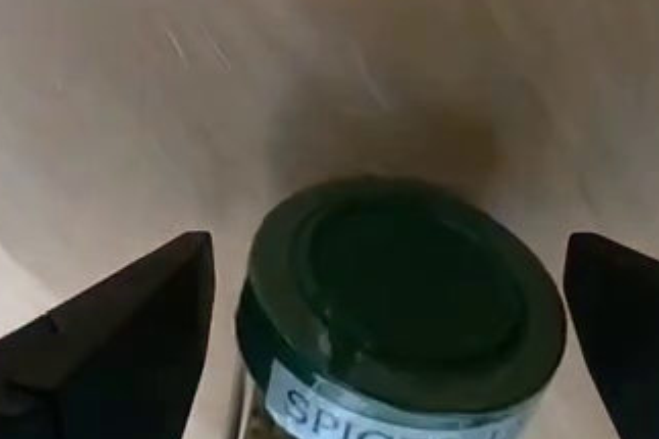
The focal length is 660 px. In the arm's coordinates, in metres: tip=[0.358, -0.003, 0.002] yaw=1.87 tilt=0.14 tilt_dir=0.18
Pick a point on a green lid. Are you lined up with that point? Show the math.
Green lid: pixel (402, 307)
Where the gripper would land: (394, 268)
Error right in the image ≈ -0.001 m
Error up in the image ≈ 0.012 m (measured in the arm's xy plane; from this camera angle, the point appears below the landing spot)
Image right, in the arm's axes = (cos(yaw), sin(yaw)) = (cos(1.87), sin(1.87)) = (-0.295, 0.956)
Image up, in the arm's axes = (-sin(yaw), cos(yaw)) = (-0.956, -0.295)
Move = error right * image right + error up * image up = -0.001 * (-0.295, 0.956) + 0.012 * (-0.956, -0.295) = (-0.011, -0.004) m
Goal = tip + move = (0.358, -0.003) + (-0.011, -0.004) = (0.347, -0.007) m
Distance to move = sqrt((-0.011)^2 + (-0.004)^2) = 0.012 m
Lined up (within 0.02 m)? 0.012 < 0.02, so yes
